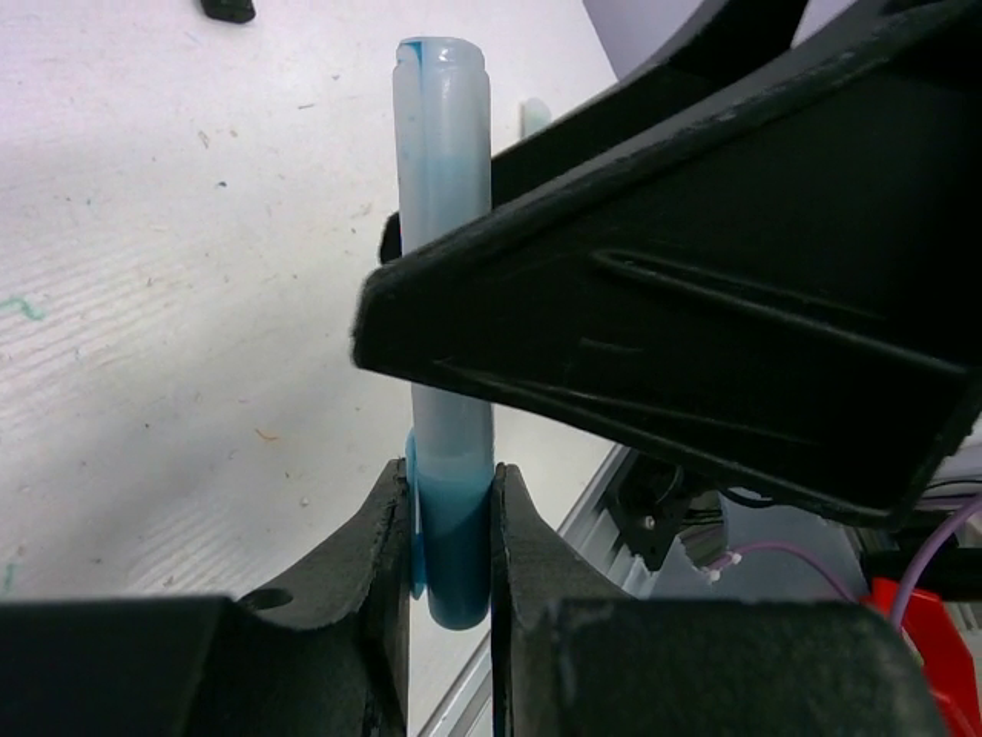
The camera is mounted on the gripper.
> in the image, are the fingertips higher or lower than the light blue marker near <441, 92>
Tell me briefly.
The fingertips are lower in the image.
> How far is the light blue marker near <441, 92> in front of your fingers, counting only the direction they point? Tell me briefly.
0.6 inches from the fingertips.
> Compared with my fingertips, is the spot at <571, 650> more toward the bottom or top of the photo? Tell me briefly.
The spot at <571, 650> is nearer the bottom of the photo than the fingertips.
